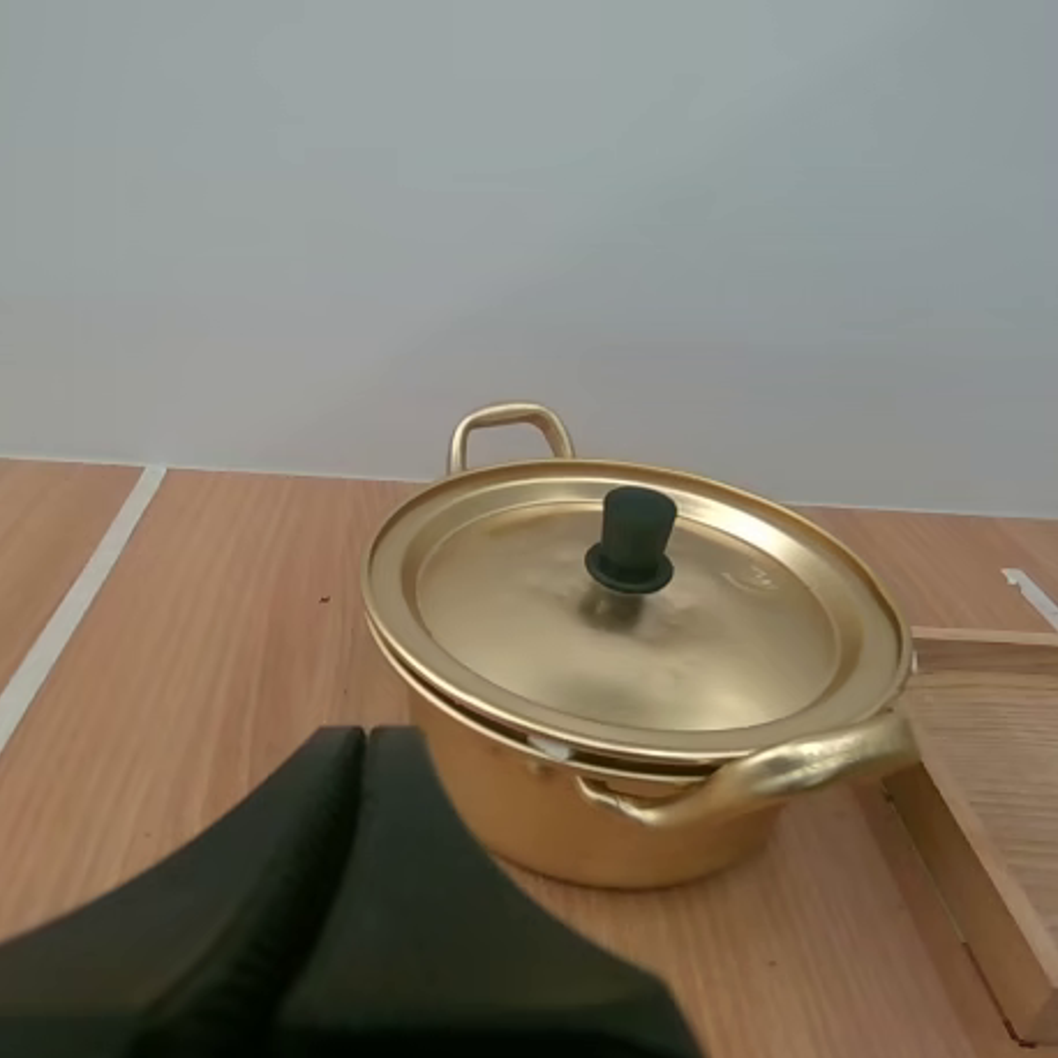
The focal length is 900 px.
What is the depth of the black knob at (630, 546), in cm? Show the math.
Actual span: about 3.2 cm
Edges: (629, 592), (633, 488)
Apparent span = sqrt((633 - 629)^2 + (592 - 488)^2) = 104 px
Depth = focal length * actual span / apparent span = 900 * 3.2 / 104 = 27.7 cm
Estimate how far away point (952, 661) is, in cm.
36.4
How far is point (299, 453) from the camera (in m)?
0.489
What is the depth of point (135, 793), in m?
0.293
